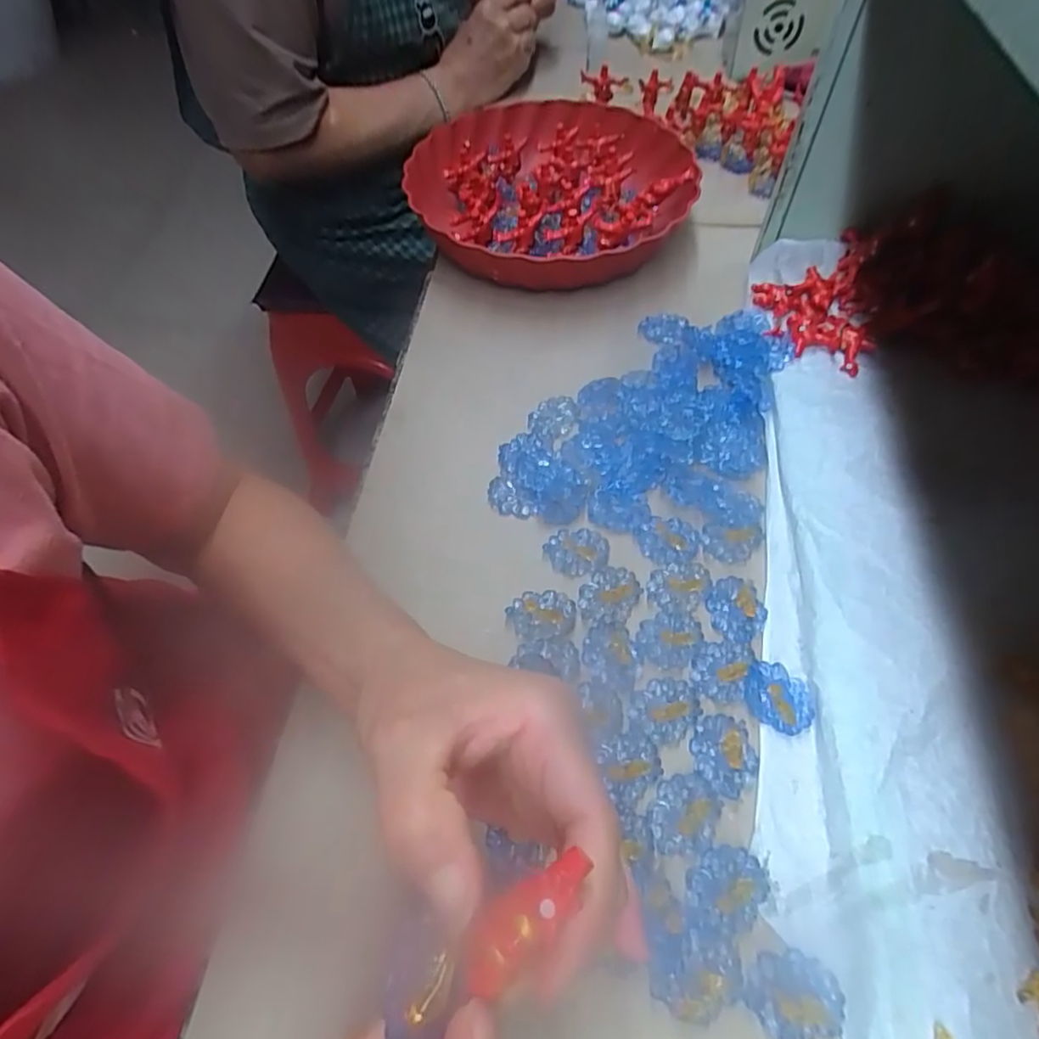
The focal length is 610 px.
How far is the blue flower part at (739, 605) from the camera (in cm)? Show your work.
Opposite edges: (733, 576), (733, 639)
True size ~ 3.6 cm
Size in the image = 639 - 576 = 63 px
Distance = focal length * true size / size in the image = 610 * 3.6 / 63 = 34.9 cm
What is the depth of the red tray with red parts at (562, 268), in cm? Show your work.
Opposite edges: (401, 186), (701, 186)
True size ~ 26.9 cm
Size in the image = 701 - 401 = 300 px
Distance = focal length * true size / size in the image = 610 * 26.9 / 300 = 54.7 cm
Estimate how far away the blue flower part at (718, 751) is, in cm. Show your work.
Opposite edges: (722, 714), (722, 798)
True size ~ 4.2 cm
Size in the image = 798 - 714 = 84 px
Distance = focal length * true size / size in the image = 610 * 4.2 / 84 = 30.5 cm
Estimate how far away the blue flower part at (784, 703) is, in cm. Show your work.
Opposite edges: (778, 663), (778, 732)
True size ~ 3.6 cm
Size in the image = 732 - 663 = 69 px
Distance = focal length * true size / size in the image = 610 * 3.6 / 69 = 31.8 cm
